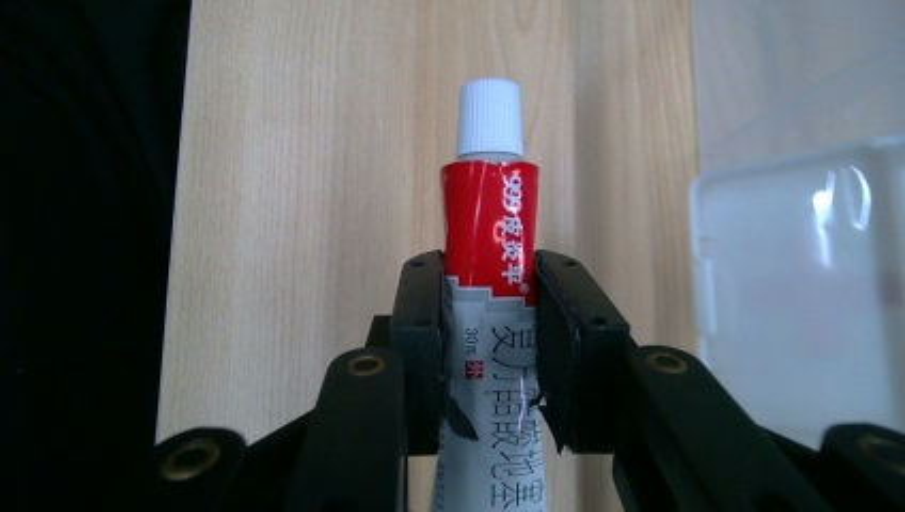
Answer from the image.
Would the white cap at 487,97 make it through a 2.5cm-wide passage? True or false? Answer: True.
Please report the distance between the lens and the white cap at 487,97. In centimetres, please. Tell me briefly. Answer: Seen from the camera, the white cap at 487,97 lies at a depth of 9.3cm.
